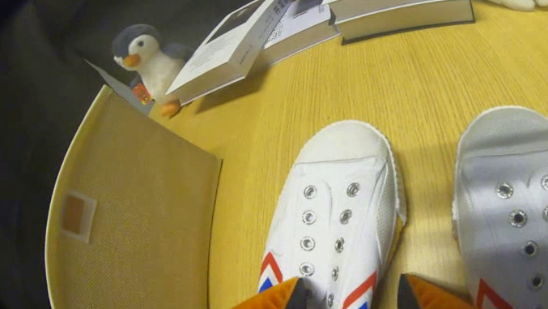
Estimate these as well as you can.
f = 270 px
Q: Length of the straight line joining the table at x=515, y=70 and the spot at x=320, y=39?
(a) 10.2 in
(b) 5.4 in
A: (a) 10.2 in
Q: How much distance separates the camera from the table at x=515, y=70?
(a) 10.5 in
(b) 5.8 in
A: (b) 5.8 in
Q: Between the spot at x=401, y=70 and the spot at x=320, y=39, what's closest to the camera?
(a) the spot at x=401, y=70
(b) the spot at x=320, y=39
A: (a) the spot at x=401, y=70
Q: How distant is the spot at x=229, y=240 from the spot at x=324, y=23?
(a) 13.0 in
(b) 25.2 in
(c) 6.7 in
A: (a) 13.0 in
Q: I want the one farther from the camera, the spot at x=436, y=234 or the spot at x=218, y=165.
(a) the spot at x=218, y=165
(b) the spot at x=436, y=234
A: (a) the spot at x=218, y=165
Q: Of the spot at x=324, y=23 and the spot at x=229, y=240, which is a longer way from the camera?
(a) the spot at x=229, y=240
(b) the spot at x=324, y=23
A: (b) the spot at x=324, y=23
